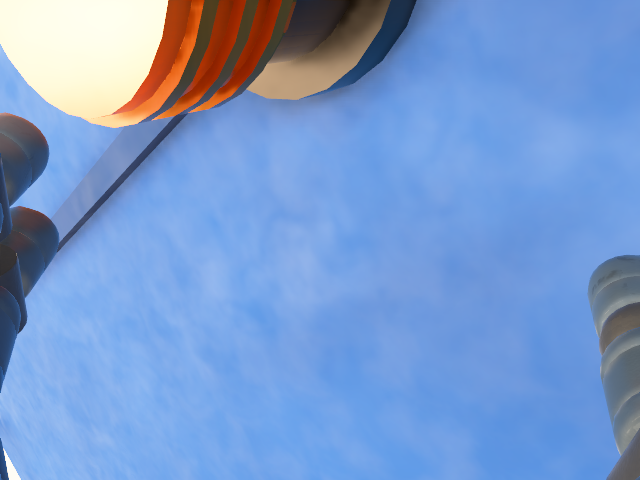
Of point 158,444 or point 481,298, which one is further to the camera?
point 158,444

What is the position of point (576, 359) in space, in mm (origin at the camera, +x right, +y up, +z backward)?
(129, -60, -265)

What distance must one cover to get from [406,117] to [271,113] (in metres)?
0.09

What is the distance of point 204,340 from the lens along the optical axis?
46.5 centimetres

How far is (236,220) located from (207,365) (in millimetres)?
162

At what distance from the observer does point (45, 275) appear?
62.5cm

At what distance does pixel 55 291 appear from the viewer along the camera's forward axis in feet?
2.04

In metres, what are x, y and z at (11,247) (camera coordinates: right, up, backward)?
(-0.066, -0.002, -0.113)

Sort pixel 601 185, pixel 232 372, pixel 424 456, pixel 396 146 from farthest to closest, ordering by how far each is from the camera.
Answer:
pixel 232 372, pixel 424 456, pixel 396 146, pixel 601 185

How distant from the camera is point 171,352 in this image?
1.663 feet

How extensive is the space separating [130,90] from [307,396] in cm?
28.7

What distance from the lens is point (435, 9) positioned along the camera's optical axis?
0.814 feet

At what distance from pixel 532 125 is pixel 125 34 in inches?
6.86

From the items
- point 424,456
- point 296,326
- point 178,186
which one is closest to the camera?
point 424,456

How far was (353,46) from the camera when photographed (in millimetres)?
252

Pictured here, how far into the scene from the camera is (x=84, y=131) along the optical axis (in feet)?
1.53

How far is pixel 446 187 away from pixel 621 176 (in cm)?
8.0

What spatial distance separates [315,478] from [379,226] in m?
0.24

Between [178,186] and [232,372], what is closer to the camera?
[178,186]

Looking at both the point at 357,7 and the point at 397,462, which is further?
the point at 397,462

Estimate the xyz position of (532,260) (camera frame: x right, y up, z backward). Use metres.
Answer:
(0.105, -0.010, -0.261)

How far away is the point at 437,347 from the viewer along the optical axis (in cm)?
31.4

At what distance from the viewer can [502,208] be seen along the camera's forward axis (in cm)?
26.1
